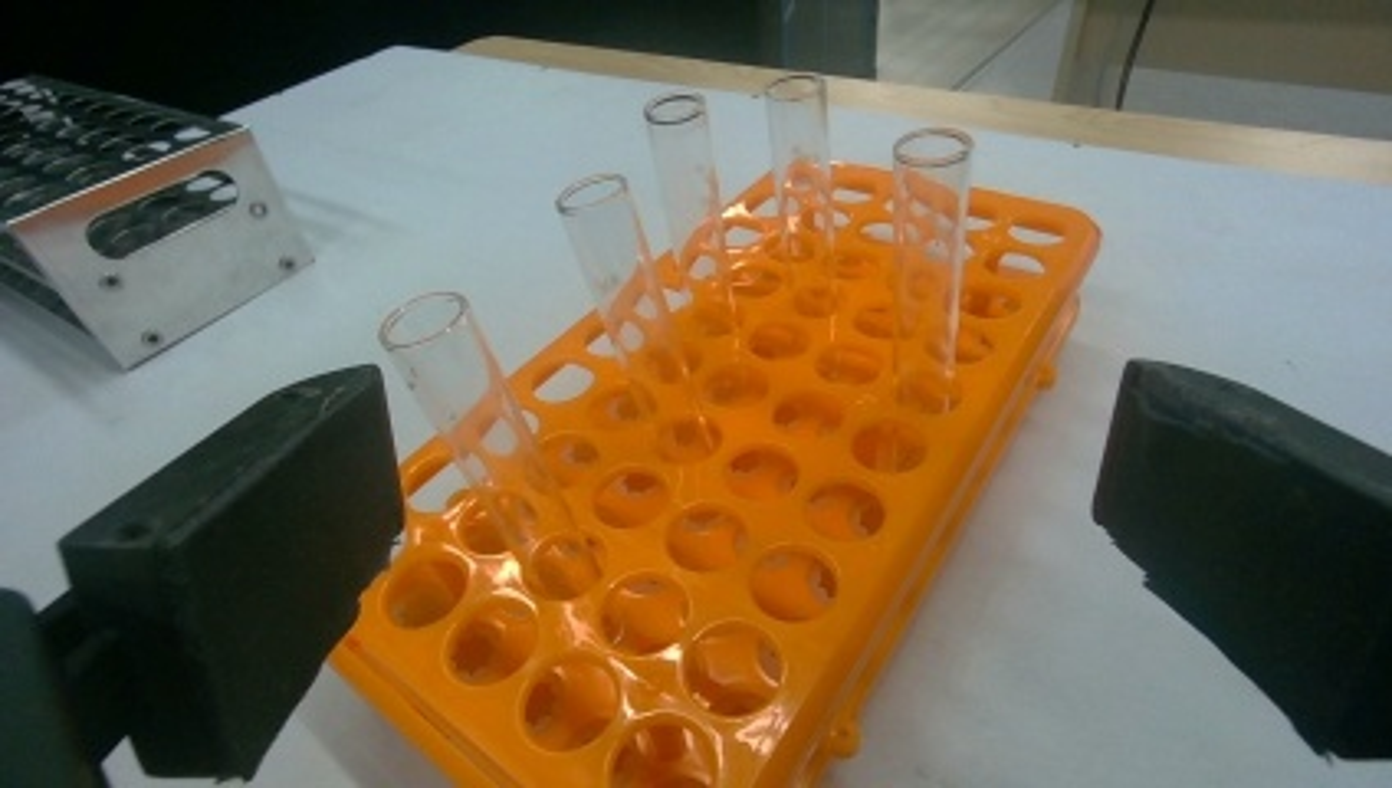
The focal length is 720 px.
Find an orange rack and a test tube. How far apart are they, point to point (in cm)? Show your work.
Orange rack: at (684, 681), depth ≈ 13.5 cm
Test tube: at (930, 149), depth ≈ 14.2 cm
Offset across the image ≈ 11.4 cm
Depth offset = 14.2 - 13.5 = 0.7 cm
Distance = sqrt(offset across the image^2 + depth offset^2) = sqrt(11.4^2 + 0.7^2) = 11.4 cm
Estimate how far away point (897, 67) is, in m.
2.36
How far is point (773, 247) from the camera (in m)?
0.25
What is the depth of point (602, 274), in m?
0.15
